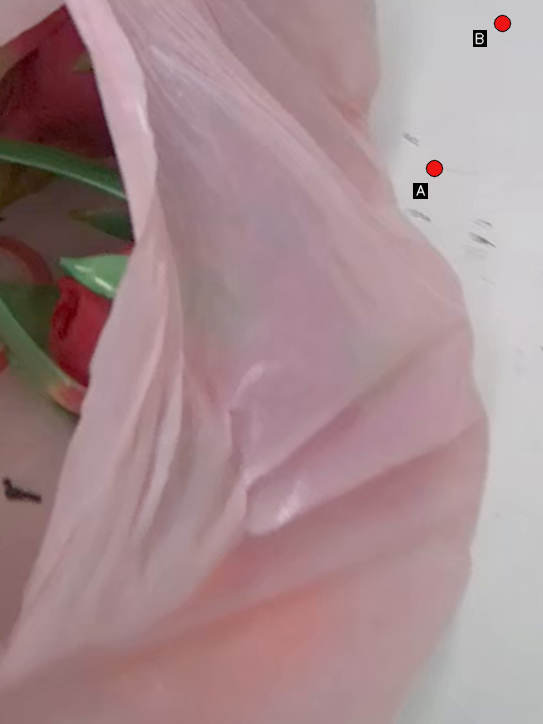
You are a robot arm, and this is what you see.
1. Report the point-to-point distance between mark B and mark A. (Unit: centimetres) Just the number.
11.4
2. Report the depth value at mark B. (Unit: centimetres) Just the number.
39.8
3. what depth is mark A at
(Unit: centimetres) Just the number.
36.4
